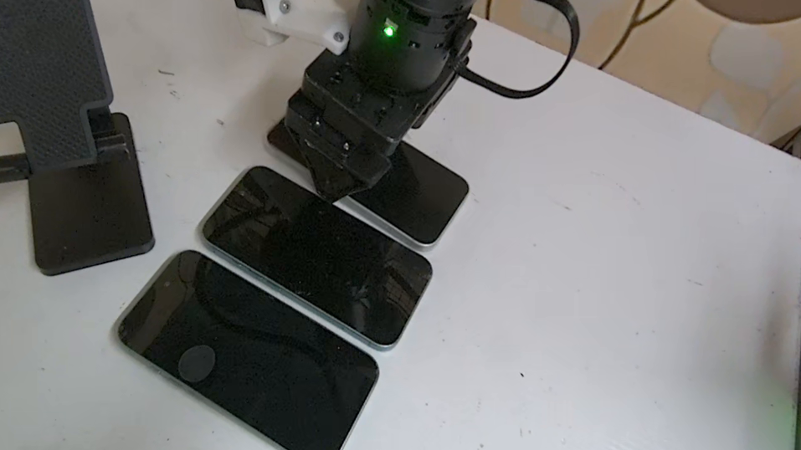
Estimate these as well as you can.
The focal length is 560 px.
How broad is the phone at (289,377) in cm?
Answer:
Approx. 6.9 centimetres
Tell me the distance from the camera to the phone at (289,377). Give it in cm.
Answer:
Approx. 32.8 centimetres
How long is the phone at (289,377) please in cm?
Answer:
Approx. 14.5 centimetres
